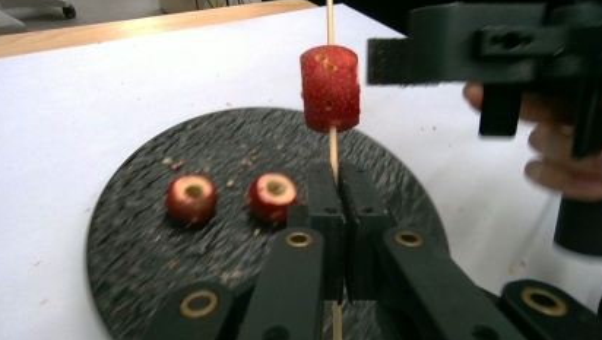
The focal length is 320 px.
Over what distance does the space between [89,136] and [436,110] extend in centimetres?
33.8

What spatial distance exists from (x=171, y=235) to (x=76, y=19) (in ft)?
6.188

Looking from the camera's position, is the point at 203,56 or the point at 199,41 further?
the point at 199,41

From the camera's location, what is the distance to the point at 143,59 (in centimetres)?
32.9

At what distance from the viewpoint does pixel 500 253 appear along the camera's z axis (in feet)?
0.739

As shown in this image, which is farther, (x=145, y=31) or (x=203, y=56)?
(x=145, y=31)

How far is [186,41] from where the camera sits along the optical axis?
1.215 ft

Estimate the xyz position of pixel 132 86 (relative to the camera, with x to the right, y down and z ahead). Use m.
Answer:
(-0.156, -0.077, 0.292)

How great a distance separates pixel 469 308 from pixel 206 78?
32.1 centimetres

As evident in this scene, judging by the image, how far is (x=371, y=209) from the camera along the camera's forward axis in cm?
7.9

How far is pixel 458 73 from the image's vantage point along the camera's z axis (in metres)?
0.110

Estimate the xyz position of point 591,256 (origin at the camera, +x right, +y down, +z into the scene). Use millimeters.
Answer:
(140, 42, 151)

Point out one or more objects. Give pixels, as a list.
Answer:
- thin wooden skewer (329,18)

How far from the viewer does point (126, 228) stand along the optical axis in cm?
17.2

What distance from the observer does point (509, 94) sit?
155 millimetres

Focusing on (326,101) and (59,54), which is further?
(59,54)

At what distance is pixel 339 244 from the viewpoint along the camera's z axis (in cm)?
8.0

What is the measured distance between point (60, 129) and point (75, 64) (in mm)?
98
